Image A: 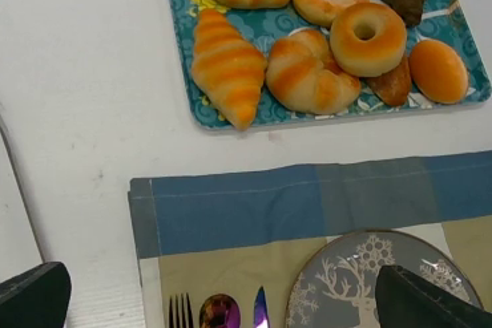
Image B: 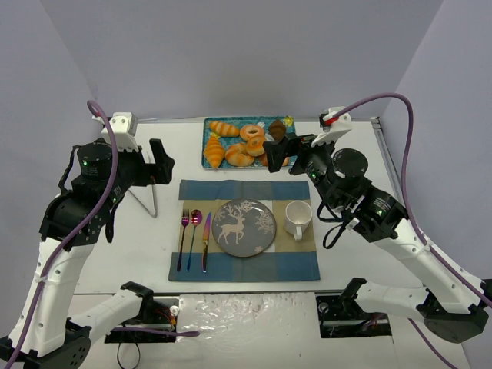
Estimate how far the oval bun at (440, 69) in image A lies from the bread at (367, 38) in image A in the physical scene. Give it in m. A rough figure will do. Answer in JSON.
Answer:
{"result_m": 0.10}
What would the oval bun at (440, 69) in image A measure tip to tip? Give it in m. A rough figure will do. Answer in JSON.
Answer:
{"result_m": 0.08}
